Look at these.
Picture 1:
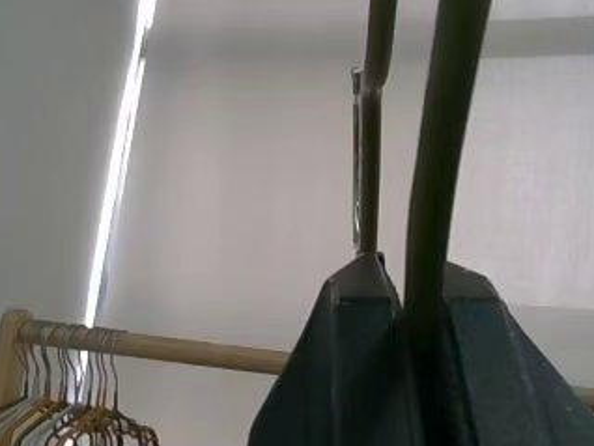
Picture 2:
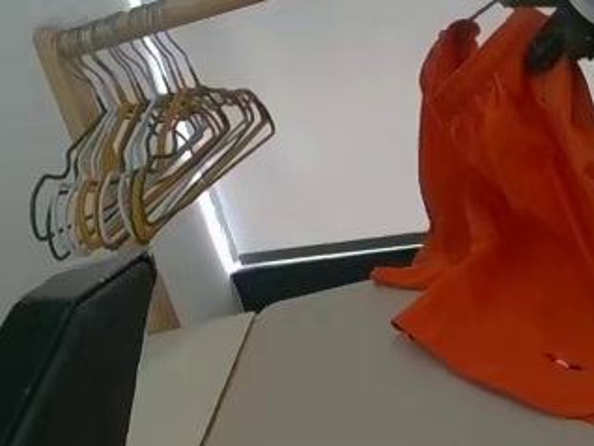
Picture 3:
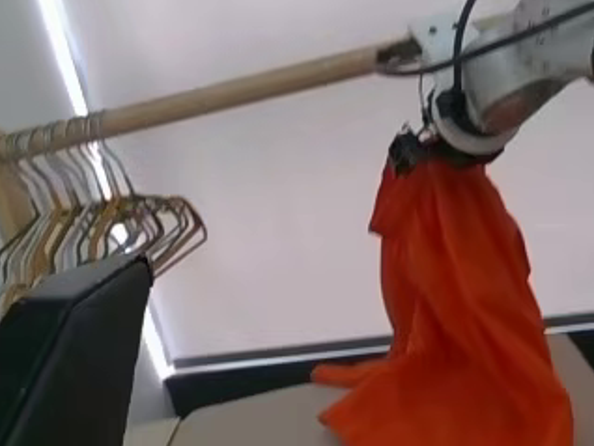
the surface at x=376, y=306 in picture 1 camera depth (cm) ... 7.4
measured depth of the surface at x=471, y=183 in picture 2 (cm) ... 59.0
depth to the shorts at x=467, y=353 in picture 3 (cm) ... 58.7
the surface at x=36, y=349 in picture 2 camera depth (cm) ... 7.2
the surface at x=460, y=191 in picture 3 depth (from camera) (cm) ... 57.7
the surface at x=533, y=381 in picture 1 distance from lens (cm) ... 6.8
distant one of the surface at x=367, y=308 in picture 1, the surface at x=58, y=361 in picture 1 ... surface at x=58, y=361 in picture 1
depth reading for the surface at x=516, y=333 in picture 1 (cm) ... 7.2
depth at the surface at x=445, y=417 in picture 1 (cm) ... 6.5
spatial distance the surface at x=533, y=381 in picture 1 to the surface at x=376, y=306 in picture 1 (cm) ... 1.7
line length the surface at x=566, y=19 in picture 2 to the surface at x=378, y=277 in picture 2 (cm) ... 32.1
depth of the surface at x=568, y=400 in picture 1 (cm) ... 6.7
